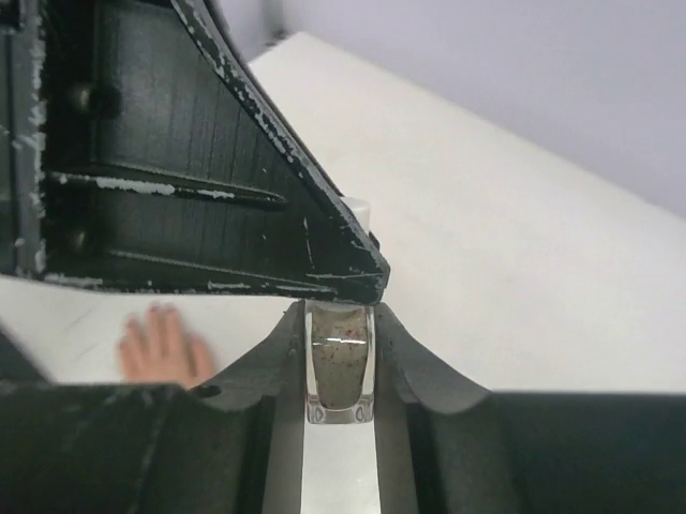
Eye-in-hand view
Q: what is distance between the surface at x=424, y=327 and the surface at x=292, y=253
A: 42.3cm
Q: How far is the surface at x=512, y=212 from me, looking through this camera?
A: 60.6cm
Q: Given the surface at x=283, y=409 and the surface at x=424, y=327, return the one farther from the camera.
A: the surface at x=424, y=327
Q: what depth is the surface at x=401, y=277 at
A: 54.4cm
Q: Let me know whether the surface at x=134, y=250 is farther from the camera than 6.5cm. Write 1 for yes and 0 for no.
A: 1
Q: From the camera's viewpoint, is the surface at x=292, y=253 closer in than the surface at x=93, y=322? Write 1 for yes and 0 for no.
A: 1
Q: If I drew a straight line from the surface at x=512, y=212 to the surface at x=401, y=277, how long would it be?
A: 20.4cm
Q: In three-dimensional space, how far apart are the surface at x=134, y=250 and the surface at x=283, y=409?
A: 5.3cm
